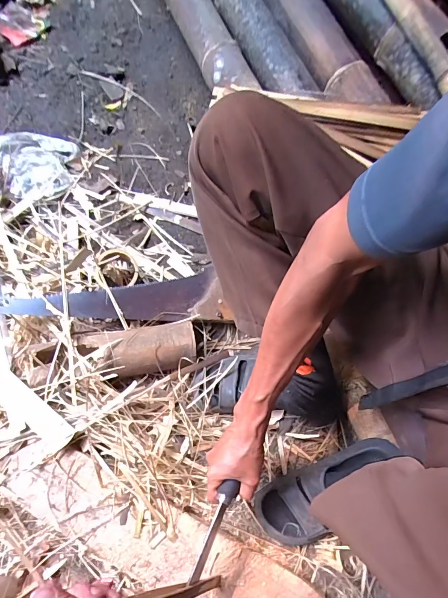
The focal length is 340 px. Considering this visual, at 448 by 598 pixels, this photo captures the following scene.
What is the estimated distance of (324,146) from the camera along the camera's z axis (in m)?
0.415

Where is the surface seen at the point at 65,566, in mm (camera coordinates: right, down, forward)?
(-262, 444, 466)

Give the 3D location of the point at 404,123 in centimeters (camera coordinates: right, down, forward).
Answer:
(29.9, -27.2, 67.1)

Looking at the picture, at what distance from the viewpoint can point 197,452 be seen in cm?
54.9

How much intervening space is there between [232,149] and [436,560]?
15.07 inches

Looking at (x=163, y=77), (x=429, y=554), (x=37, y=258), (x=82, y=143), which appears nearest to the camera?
(x=429, y=554)

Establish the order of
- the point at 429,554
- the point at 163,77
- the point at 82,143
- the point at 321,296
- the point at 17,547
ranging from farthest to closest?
1. the point at 163,77
2. the point at 82,143
3. the point at 17,547
4. the point at 321,296
5. the point at 429,554

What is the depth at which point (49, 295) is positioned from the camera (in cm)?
60.9

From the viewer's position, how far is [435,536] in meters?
0.182

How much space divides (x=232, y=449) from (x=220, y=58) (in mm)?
781

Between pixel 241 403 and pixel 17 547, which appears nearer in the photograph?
pixel 241 403

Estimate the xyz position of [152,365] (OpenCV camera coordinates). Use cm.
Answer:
(-12.9, 13.0, 59.1)

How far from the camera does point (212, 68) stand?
0.850 meters

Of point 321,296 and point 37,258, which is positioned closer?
point 321,296

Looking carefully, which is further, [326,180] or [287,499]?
[287,499]

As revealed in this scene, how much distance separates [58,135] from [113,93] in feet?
0.620

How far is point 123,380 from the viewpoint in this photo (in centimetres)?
61.5

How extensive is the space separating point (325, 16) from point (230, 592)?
1.070 metres

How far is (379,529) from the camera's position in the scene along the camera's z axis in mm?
265

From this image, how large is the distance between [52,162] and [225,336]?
1.884 feet

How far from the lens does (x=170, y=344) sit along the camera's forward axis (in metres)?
0.600

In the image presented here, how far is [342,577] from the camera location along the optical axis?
0.468 metres

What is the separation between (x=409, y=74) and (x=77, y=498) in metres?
1.004
